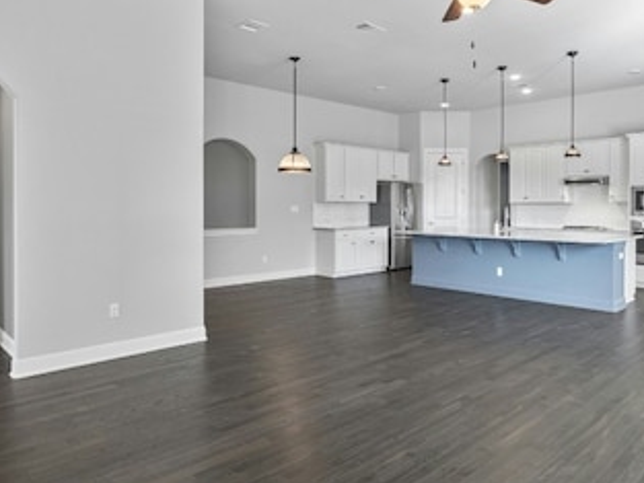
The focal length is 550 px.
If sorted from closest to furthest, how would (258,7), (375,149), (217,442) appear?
(217,442), (258,7), (375,149)

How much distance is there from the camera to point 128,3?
186 inches

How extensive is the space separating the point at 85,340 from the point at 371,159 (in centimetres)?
633

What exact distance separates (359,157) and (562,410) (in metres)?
7.04

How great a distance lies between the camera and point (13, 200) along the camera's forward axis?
4434 millimetres

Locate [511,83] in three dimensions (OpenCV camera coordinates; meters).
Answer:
(3.00, -2.49, 8.16)

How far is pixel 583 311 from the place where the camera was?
6042mm

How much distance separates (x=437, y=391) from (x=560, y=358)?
4.27ft

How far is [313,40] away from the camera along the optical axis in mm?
6328

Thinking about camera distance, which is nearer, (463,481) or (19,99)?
(463,481)

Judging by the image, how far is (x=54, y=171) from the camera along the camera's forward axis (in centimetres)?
452

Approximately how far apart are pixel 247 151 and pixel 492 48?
4282mm

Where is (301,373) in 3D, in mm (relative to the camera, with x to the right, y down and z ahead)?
(-110, 993, 4358)

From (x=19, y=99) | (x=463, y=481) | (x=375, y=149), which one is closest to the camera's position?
(x=463, y=481)

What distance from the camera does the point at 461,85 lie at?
27.4 feet

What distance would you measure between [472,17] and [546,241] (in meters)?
2.84

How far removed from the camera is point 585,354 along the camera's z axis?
442 cm

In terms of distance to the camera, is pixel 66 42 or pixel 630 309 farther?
pixel 630 309

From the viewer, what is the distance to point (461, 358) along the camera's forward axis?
14.7ft

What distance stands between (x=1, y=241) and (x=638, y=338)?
595cm

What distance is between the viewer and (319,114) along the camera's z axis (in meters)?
9.83

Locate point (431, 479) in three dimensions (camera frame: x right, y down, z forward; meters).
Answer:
(0.54, 1.12, 2.62)

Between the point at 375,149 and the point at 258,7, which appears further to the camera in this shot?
the point at 375,149
